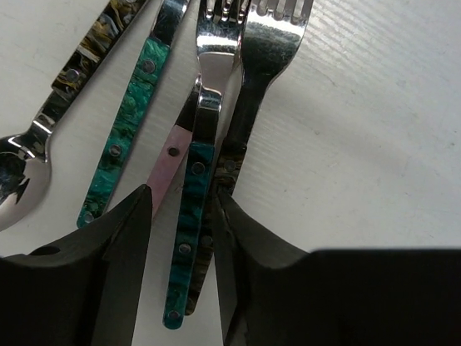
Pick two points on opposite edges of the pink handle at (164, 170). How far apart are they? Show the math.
Physical span ≈ 1.1 cm
Opposite edges: (154, 165), (174, 175)
Span in pixels = √((174 − 154)² + (175 − 165)²) = 22 px
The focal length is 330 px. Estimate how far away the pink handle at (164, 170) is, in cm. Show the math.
Distance = focal length × physical span / span in pixels = 330 × 1.1 / 22 = 16.5 cm
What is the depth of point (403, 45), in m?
0.146
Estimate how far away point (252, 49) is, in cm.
13.7
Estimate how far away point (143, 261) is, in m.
0.127
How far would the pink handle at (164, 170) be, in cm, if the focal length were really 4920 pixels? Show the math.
Distance = focal length × physical span / span in pixels = 4920 × 1.1 / 22 = 246.0 cm
